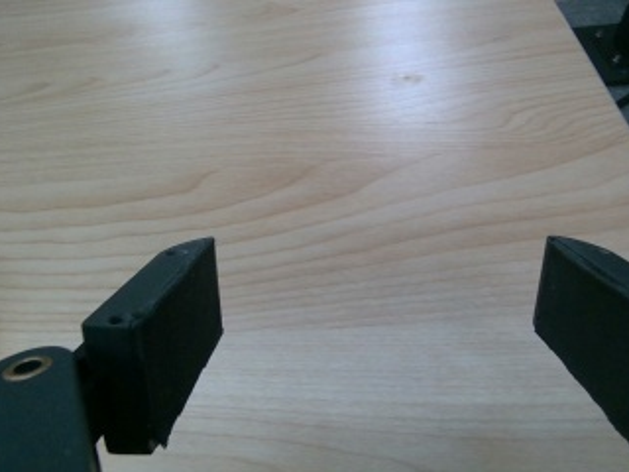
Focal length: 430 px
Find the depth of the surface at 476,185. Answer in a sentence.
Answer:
The distance between the lens and the surface at 476,185 is 18 cm.
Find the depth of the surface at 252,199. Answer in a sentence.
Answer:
The distance between the lens and the surface at 252,199 is 20 cm.
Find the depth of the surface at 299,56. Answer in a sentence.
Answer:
The distance between the lens and the surface at 299,56 is 27 cm.
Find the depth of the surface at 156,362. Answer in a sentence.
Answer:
The distance between the lens and the surface at 156,362 is 7 cm.
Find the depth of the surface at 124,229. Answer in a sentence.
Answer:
The distance between the lens and the surface at 124,229 is 20 cm.
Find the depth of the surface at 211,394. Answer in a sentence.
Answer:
The distance between the lens and the surface at 211,394 is 15 cm.
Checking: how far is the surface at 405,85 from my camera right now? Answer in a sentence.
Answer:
The scene depth at the surface at 405,85 is 23 cm.
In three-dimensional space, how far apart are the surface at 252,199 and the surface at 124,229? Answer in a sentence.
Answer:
Measured in 3D, the distance from the surface at 252,199 to the surface at 124,229 is 6 cm.
